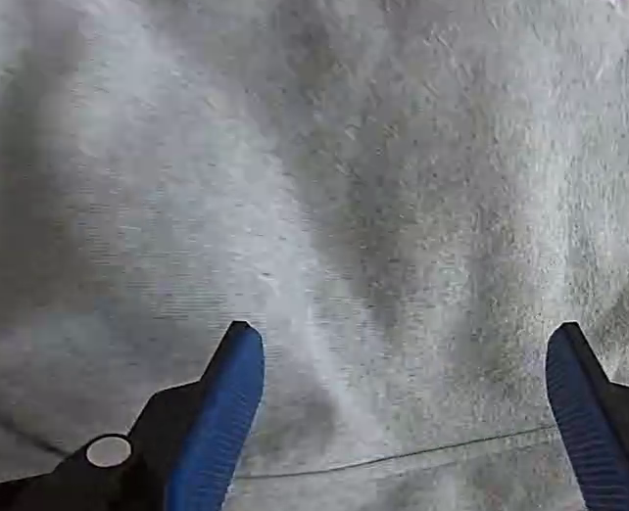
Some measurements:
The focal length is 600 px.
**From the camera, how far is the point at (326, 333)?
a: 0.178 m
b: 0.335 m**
a

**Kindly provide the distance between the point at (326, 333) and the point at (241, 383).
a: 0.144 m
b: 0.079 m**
b

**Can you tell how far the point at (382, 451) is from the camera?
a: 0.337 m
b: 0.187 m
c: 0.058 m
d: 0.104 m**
b

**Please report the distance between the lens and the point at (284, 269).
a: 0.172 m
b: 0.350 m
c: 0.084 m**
a

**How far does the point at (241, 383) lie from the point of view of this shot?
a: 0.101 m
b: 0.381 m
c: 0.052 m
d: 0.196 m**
a

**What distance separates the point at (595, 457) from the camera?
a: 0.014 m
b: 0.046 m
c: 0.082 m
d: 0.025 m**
c

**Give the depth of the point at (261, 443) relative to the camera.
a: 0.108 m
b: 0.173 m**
b

